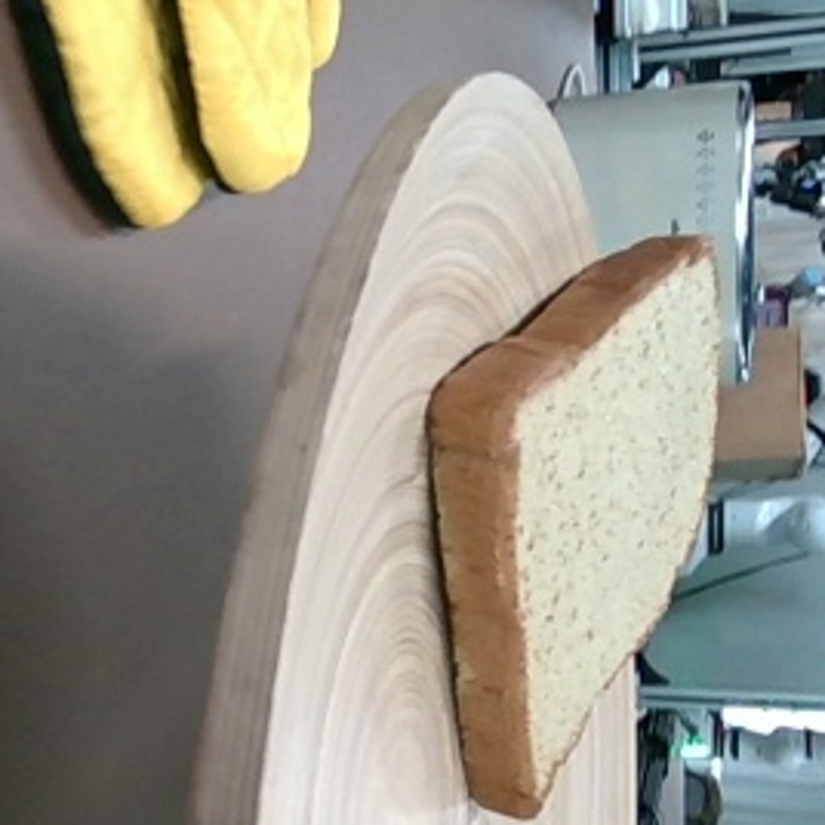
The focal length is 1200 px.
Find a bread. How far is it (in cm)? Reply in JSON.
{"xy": [577, 423], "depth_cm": 25.7}
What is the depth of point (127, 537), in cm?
35.2
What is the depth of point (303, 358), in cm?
14.0
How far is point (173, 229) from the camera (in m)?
0.377
